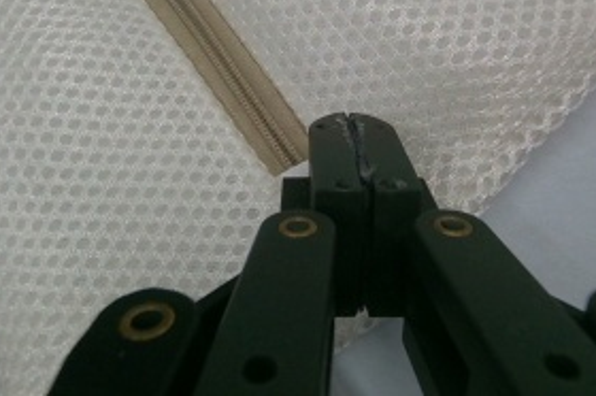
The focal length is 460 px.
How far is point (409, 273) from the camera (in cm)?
7.3
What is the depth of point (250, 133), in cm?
10.2
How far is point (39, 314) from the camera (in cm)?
8.9
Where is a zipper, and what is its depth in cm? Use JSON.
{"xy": [190, 22], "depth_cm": 12.1}
